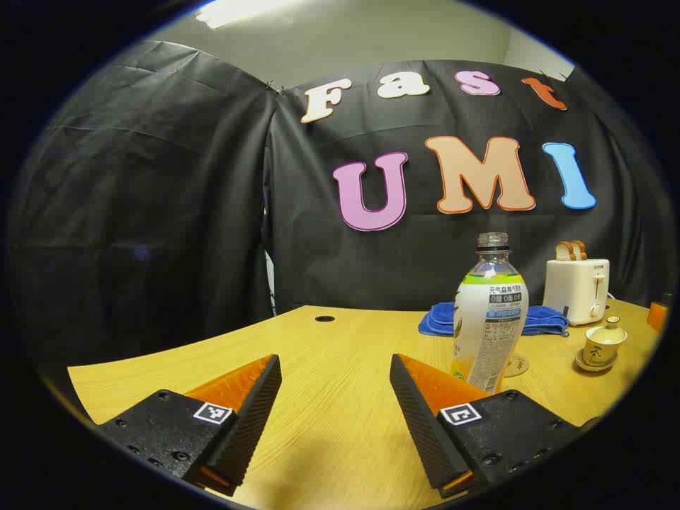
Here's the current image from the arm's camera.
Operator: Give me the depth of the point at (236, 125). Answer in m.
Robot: Approximately 0.770 m
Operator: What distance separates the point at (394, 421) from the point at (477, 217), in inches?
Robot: Approximately 28.4 in
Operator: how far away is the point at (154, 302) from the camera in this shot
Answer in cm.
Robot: Approximately 50.2 cm
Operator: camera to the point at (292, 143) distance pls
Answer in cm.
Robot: Approximately 92.7 cm
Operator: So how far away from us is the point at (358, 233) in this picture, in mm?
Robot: Approximately 846 mm
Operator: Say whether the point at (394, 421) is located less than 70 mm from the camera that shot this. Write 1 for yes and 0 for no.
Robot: 0
